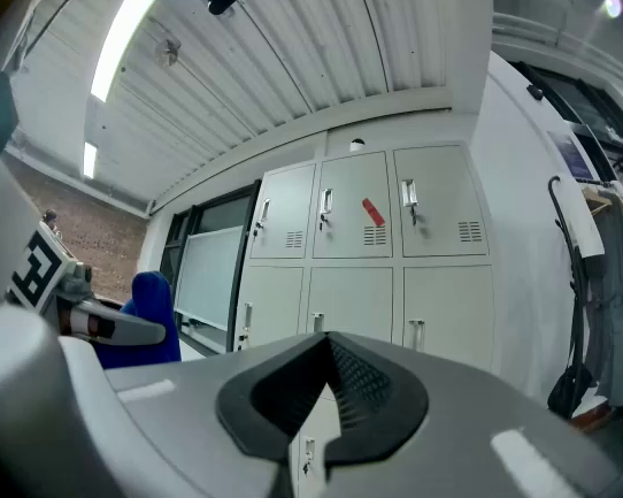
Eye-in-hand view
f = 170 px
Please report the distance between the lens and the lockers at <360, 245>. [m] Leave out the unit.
0.511
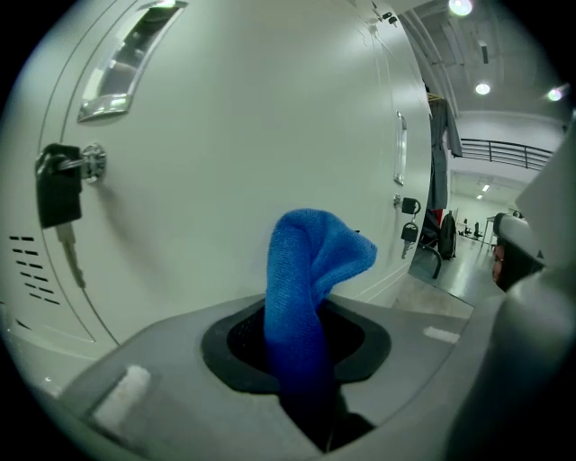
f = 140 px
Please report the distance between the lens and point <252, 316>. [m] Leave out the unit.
0.070
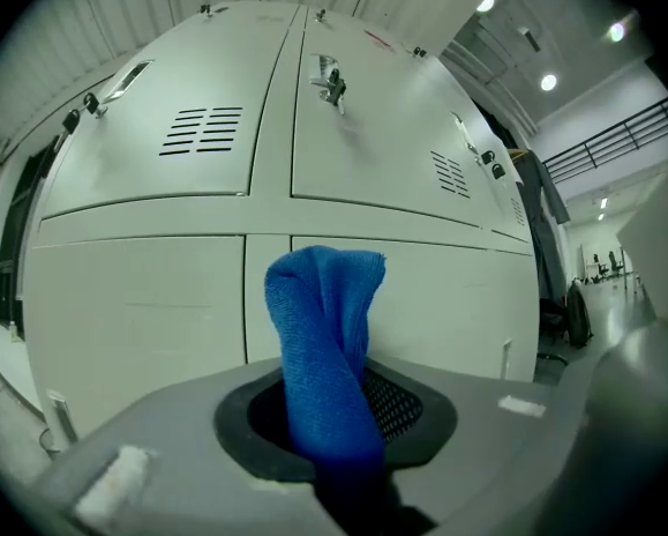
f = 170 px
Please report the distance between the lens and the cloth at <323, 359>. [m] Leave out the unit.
0.068
